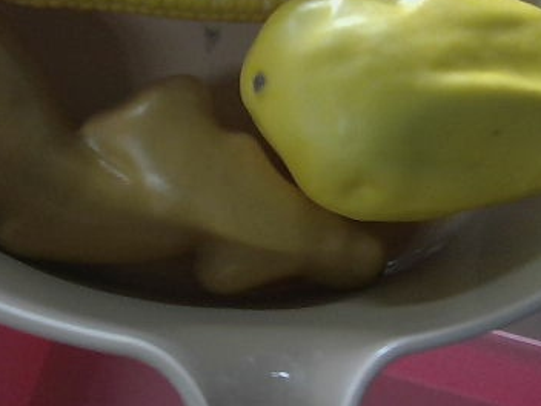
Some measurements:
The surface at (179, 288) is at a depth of 6 in.
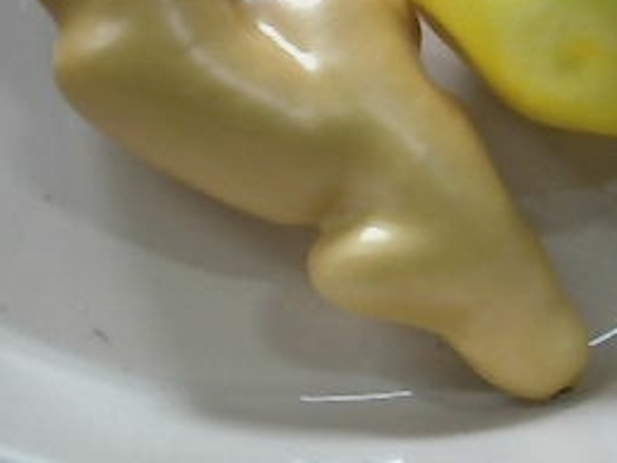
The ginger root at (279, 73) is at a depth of 7 in.
